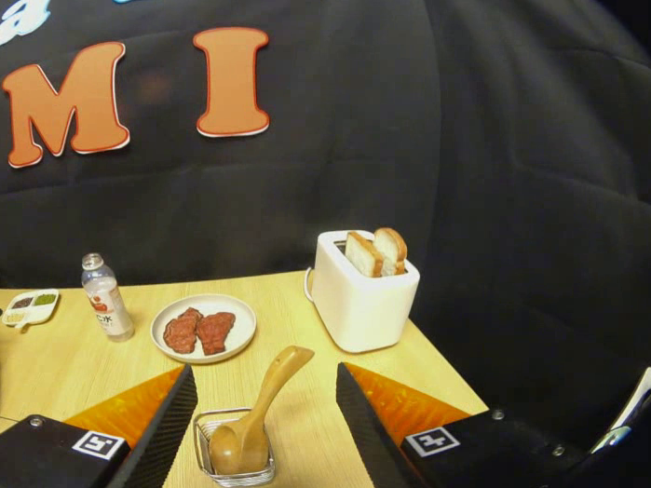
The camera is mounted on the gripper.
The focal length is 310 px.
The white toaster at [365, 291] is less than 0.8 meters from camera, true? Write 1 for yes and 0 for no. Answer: 1
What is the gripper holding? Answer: The gripper is not holding anything.
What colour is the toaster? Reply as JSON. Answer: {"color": "white"}
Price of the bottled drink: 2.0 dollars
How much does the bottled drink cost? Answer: The bottled drink costs 2.0 dollars.
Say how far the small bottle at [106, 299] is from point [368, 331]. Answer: Somewhere around 0.45 meters.
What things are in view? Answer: A table holds a toaster with bread, a plate of meat, a bottle, a small sauce dish and a wire basket with a wooden ladle, with letters on a dark backdrop behind.
